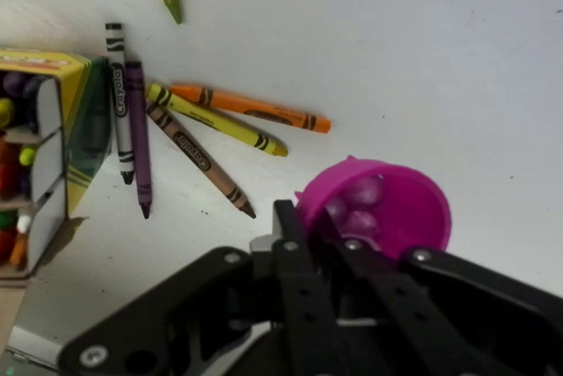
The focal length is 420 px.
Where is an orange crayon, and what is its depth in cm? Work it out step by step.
Pixel: (256, 108)
Edge pixels: (168, 87), (331, 125)
Apparent size = √((331 − 168)² + (125 − 87)²) = 167 px
Real size ≈ 9.4 cm
Depth = focal length × real size / apparent size = 420 × 9.4 / 167 = 23.6 cm
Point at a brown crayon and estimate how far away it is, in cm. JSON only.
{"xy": [200, 156], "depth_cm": 24.1}
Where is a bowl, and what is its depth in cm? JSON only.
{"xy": [419, 211], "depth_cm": 16.5}
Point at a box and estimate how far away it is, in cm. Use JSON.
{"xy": [85, 119], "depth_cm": 17.9}
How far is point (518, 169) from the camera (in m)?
0.259
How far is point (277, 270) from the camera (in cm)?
11.0
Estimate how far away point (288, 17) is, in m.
0.222
